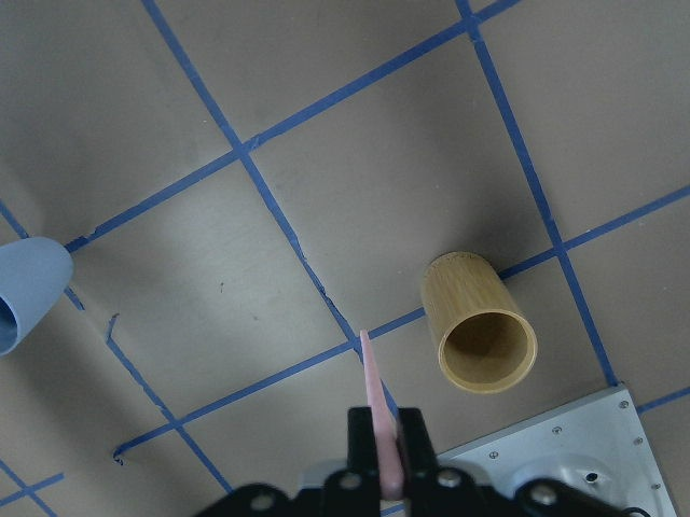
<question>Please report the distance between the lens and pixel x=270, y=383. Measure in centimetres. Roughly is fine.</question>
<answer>around 58 centimetres</answer>
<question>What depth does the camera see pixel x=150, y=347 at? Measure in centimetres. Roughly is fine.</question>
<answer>around 56 centimetres</answer>
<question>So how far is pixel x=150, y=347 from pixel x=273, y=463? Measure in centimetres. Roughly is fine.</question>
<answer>around 21 centimetres</answer>
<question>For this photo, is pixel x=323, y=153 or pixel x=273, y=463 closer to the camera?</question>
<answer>pixel x=323, y=153</answer>
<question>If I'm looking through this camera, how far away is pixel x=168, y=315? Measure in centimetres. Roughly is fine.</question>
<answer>around 55 centimetres</answer>
